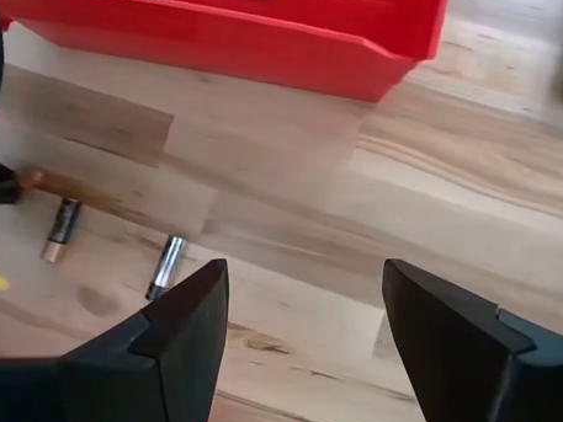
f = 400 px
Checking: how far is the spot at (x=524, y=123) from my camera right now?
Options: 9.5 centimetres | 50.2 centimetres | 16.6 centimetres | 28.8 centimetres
28.8 centimetres
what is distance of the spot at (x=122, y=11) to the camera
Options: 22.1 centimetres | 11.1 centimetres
22.1 centimetres
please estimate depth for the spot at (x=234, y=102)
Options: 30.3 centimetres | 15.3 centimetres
30.3 centimetres
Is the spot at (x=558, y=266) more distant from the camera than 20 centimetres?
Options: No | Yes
Yes
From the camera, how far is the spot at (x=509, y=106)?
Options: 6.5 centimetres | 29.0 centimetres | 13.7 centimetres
29.0 centimetres
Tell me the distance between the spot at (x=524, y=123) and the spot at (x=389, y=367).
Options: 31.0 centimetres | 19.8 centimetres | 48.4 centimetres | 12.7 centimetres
19.8 centimetres
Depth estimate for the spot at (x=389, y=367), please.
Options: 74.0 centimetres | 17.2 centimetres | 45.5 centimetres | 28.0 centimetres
28.0 centimetres
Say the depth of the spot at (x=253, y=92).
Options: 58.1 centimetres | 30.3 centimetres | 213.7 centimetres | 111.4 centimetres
30.3 centimetres
